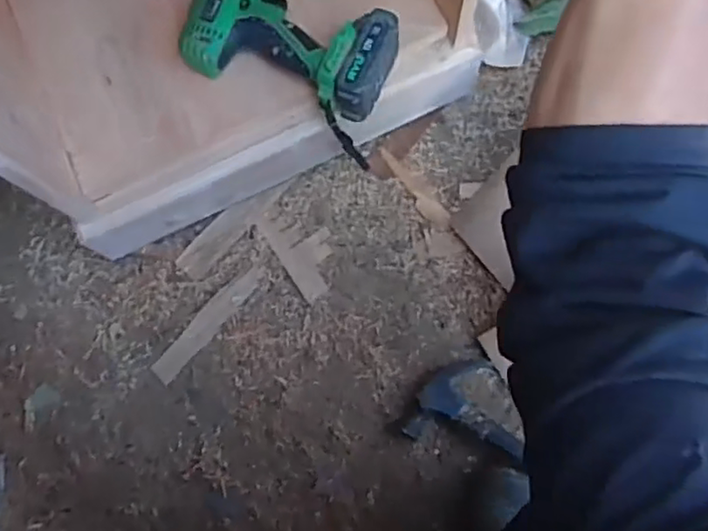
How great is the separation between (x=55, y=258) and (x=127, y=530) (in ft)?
1.115

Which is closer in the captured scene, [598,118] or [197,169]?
[598,118]

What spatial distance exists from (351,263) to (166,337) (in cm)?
24.1

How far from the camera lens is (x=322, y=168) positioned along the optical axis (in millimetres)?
789

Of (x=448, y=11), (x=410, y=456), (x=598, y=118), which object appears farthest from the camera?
(x=410, y=456)

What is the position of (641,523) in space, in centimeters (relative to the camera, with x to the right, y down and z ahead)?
(11.2, 10.0, 25.0)

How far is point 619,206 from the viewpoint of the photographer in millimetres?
300

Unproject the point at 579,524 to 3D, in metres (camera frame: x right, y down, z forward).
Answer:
(0.094, 0.108, 0.267)

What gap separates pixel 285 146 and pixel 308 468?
0.366 meters

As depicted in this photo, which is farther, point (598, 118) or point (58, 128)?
point (58, 128)

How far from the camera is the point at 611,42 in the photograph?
12.28 inches

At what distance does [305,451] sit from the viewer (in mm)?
723

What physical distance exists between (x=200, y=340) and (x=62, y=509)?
0.246m

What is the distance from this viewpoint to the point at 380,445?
716 millimetres

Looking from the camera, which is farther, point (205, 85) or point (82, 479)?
point (82, 479)

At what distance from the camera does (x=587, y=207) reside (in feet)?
0.991

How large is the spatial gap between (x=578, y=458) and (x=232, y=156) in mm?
512

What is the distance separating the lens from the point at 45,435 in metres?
0.739

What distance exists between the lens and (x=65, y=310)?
0.768 m

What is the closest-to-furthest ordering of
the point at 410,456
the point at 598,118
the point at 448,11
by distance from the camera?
the point at 598,118, the point at 448,11, the point at 410,456

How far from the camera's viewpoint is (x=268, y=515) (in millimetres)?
709

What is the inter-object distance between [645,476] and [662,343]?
5.5cm

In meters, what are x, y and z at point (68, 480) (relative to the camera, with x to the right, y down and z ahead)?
(-0.332, 0.250, 0.727)
